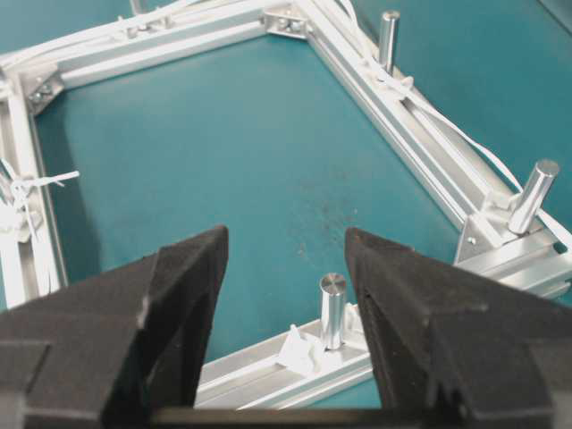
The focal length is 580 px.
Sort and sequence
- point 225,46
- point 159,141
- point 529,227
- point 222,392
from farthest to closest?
point 225,46 > point 159,141 > point 529,227 > point 222,392

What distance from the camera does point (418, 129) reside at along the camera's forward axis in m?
0.39

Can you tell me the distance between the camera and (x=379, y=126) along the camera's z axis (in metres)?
0.43

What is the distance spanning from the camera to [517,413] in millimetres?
65

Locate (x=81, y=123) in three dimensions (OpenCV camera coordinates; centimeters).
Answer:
(-15.8, -7.8, 45.7)

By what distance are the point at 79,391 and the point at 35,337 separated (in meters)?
0.01

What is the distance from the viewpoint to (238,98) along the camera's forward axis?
1.536 feet

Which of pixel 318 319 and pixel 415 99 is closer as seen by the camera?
pixel 318 319

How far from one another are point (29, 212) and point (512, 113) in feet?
1.14

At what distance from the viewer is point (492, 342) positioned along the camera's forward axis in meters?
0.08

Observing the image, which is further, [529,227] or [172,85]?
[172,85]

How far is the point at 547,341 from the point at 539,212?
0.855 feet

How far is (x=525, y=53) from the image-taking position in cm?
48.9

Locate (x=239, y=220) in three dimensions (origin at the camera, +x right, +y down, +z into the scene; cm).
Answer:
(-2.9, -0.2, 38.4)

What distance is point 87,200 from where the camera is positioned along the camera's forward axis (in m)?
0.40

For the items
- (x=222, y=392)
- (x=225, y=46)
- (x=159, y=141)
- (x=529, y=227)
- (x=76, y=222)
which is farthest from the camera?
(x=225, y=46)

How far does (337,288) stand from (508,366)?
0.18 metres

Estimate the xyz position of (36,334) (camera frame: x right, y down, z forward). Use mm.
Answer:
(-32, 15, 76)

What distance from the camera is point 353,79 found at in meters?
0.45

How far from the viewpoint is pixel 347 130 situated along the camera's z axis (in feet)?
1.43

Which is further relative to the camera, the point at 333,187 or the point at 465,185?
the point at 333,187

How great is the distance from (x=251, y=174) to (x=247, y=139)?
0.04m

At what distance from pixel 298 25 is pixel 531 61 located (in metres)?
0.20
